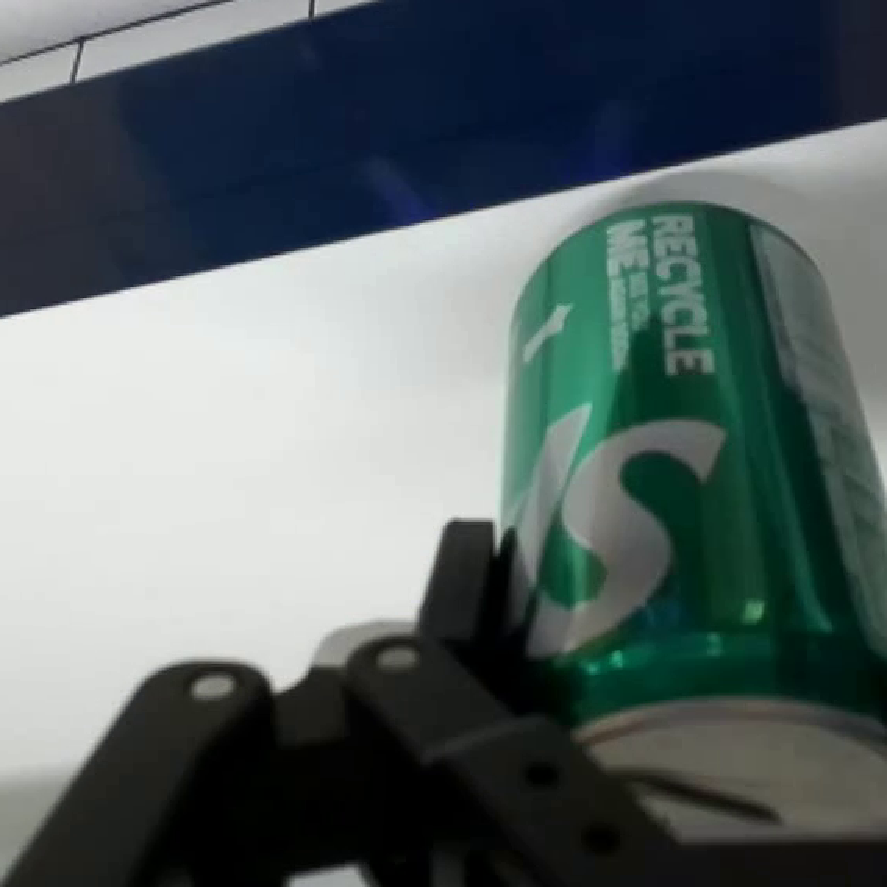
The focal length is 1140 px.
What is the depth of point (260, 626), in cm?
33.9
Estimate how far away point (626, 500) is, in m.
0.143
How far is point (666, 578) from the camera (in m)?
0.133
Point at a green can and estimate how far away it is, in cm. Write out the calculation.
Pixel: (695, 503)
Edges: (513, 575), (883, 492)
Span in the image = √((883 − 513)² + (575 − 492)²) = 379 px
Actual span ≈ 5.1 cm
Depth = focal length × actual span / span in the image = 1140 × 5.1 / 379 = 15.3 cm
